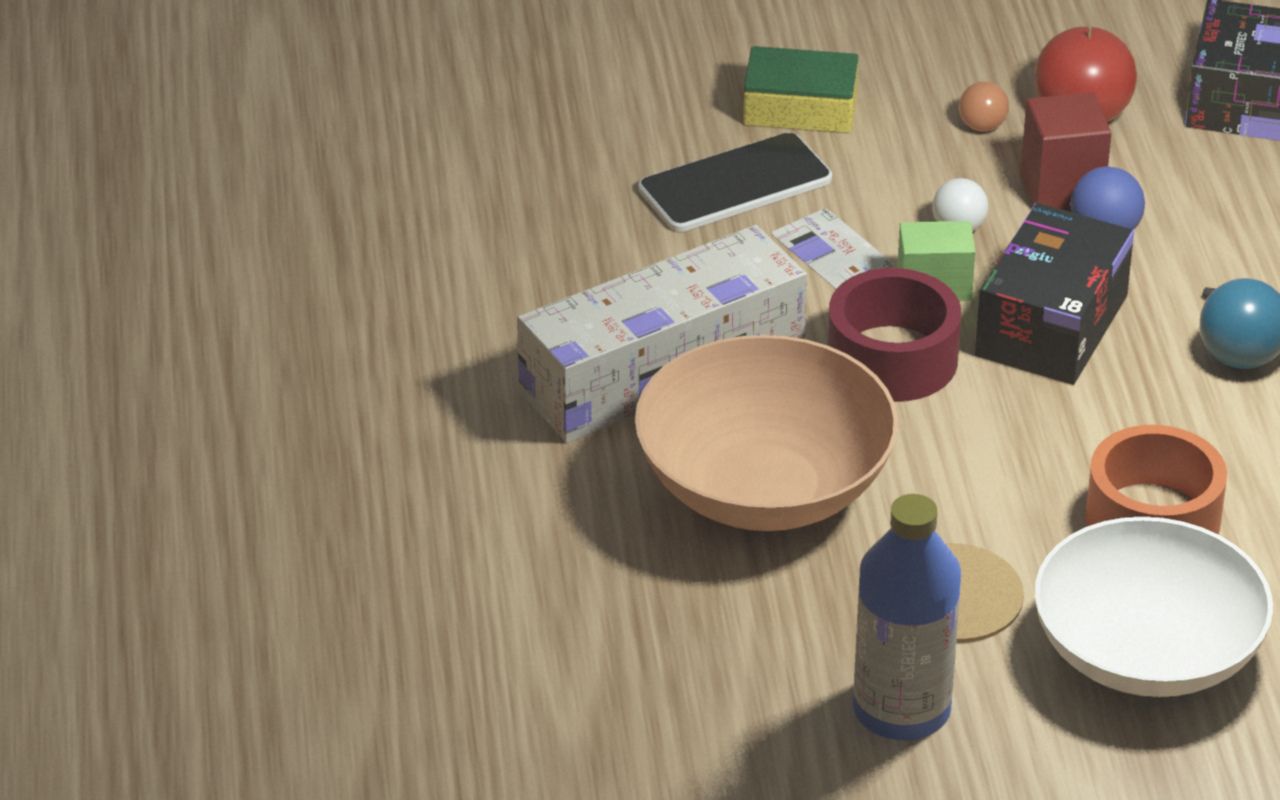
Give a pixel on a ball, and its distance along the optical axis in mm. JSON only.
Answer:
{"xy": [984, 106], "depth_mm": 3076}

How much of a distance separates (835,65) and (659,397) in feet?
1.440

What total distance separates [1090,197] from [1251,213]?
14.5 cm

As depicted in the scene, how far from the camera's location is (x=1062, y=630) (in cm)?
265.1

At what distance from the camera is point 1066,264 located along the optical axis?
287.2cm

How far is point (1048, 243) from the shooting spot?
289.1 centimetres

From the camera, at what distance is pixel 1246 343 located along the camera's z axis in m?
2.841

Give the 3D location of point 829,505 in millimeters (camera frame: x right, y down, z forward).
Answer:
(131, 73, 2691)

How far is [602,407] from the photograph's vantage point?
2.817m

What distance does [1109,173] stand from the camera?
9.739 ft

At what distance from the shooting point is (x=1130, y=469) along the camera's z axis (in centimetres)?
277.3

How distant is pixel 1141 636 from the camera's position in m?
2.662

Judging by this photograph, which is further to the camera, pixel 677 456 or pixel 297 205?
pixel 297 205

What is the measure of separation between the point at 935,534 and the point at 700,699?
0.711 feet

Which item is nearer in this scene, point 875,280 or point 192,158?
point 875,280

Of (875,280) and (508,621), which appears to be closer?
(508,621)

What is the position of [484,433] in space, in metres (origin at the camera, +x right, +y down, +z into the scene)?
(-0.113, 0.024, 2.827)

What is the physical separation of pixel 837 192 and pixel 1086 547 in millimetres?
470

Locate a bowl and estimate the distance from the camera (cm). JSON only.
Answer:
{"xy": [766, 430], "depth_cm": 281.9}
